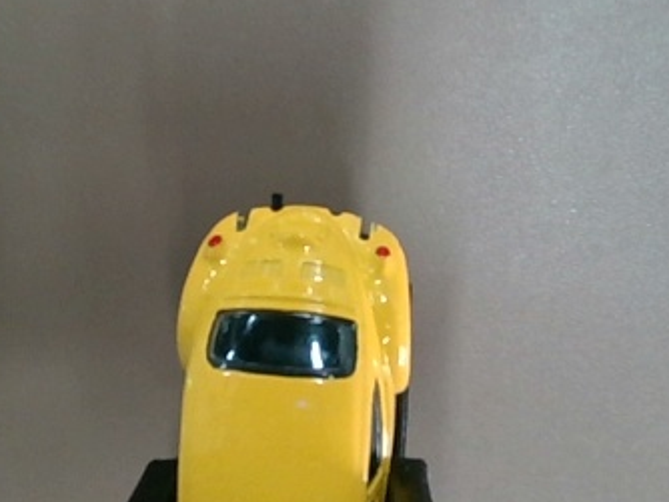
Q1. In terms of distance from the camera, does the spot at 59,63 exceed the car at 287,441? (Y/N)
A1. Y

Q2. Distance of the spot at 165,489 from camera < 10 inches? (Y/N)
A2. Y

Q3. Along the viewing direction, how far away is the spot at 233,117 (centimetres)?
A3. 19.8 centimetres

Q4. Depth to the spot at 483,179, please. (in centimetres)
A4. 19.9 centimetres

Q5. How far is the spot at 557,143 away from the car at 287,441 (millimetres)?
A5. 107 millimetres

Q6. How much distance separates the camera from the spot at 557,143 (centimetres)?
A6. 19.6 centimetres

